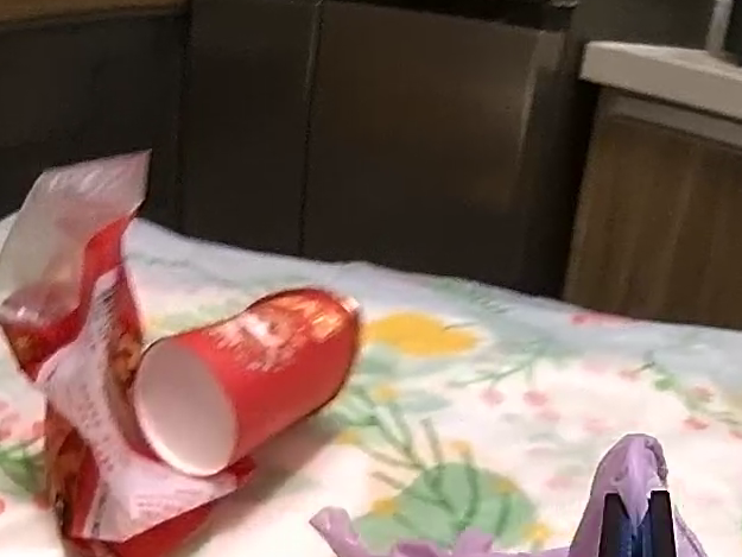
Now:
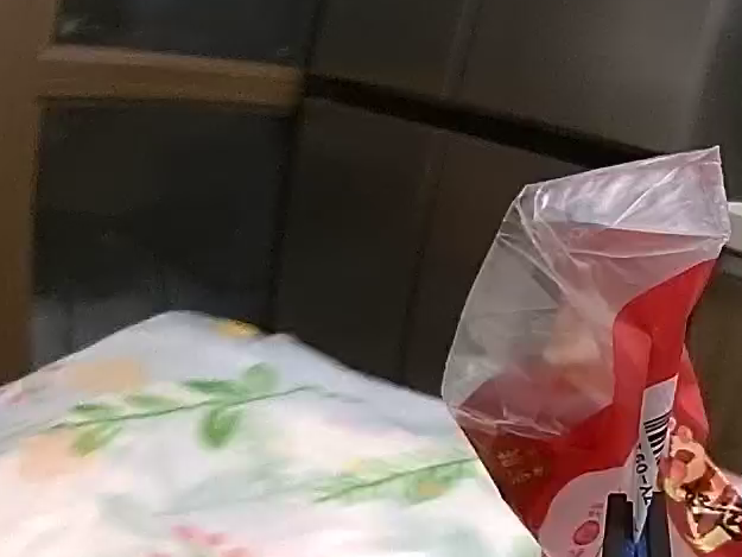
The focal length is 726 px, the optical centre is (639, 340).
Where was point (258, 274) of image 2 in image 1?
[166, 177]
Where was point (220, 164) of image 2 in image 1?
[115, 71]
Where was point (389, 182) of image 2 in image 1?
[275, 61]
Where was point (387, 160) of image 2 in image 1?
[271, 40]
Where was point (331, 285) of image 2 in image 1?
[231, 175]
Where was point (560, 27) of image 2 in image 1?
out of view
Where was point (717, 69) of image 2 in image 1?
out of view
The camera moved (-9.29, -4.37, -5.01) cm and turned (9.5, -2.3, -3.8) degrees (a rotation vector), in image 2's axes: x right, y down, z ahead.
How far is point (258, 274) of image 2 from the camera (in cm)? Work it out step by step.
Same point in image 1: (166, 177)
Lens distortion: too large to triangulate
Estimated depth ≈ 123.4 cm
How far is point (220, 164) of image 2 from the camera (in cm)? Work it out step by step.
Same point in image 1: (115, 71)
Lens distortion: too large to triangulate
Estimated depth ≈ 106.5 cm
